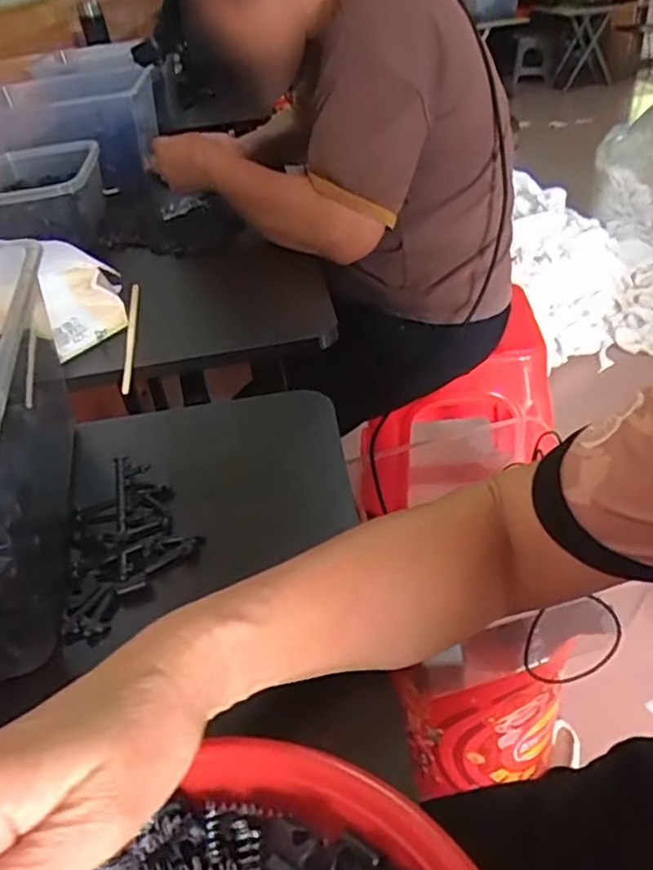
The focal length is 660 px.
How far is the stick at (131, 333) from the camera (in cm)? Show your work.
Edge pixels: (136, 283), (124, 397)
Actual size ≈ 11.4 cm
Apparent size = √((136 - 124)² + (397 - 283)²) = 115 px
Distance from the camera = focal length × actual size / apparent size = 660 × 11.4 / 115 = 65.4 cm
